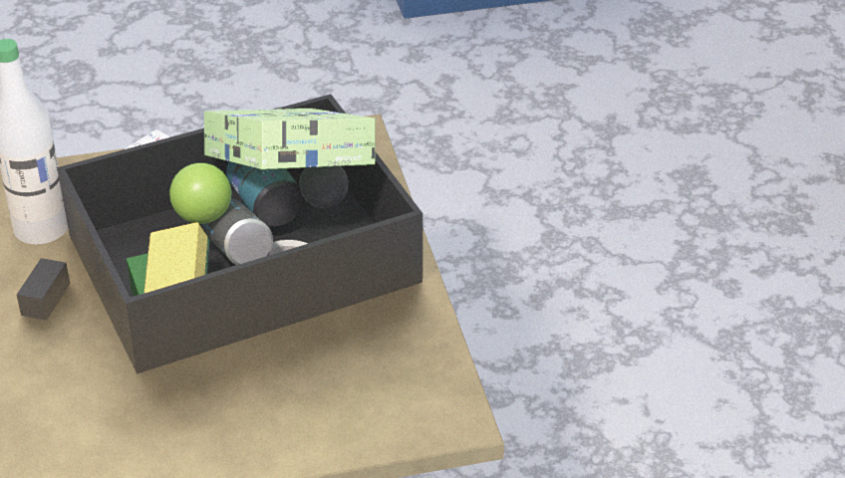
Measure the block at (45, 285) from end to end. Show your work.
True span ≈ 8.4 cm
Edge pixels: (26, 315), (60, 262)
Span in pixels = √((60 − 26)² + (315 − 262)²) = 63 px
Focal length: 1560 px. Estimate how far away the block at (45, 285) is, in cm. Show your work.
Distance from the camera = focal length × true span / span in pixels = 1560 × 8.4 / 63 = 208.0 cm
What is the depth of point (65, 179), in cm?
207.3
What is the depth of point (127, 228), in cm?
217.9
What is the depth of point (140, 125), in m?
3.440
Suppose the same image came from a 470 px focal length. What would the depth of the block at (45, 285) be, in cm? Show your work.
Distance from the camera = focal length × true span / span in pixels = 470 × 8.4 / 63 = 62.7 cm
